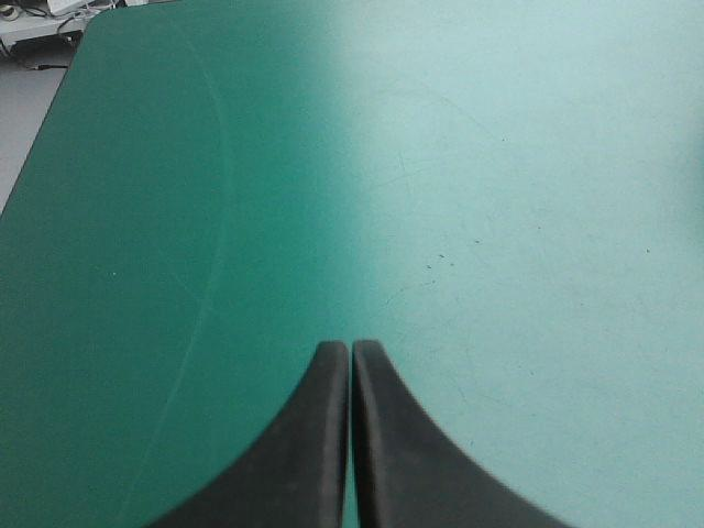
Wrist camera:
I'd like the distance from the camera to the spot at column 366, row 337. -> 0.368m
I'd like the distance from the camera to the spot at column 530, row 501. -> 0.299m
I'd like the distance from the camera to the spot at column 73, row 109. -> 0.561m
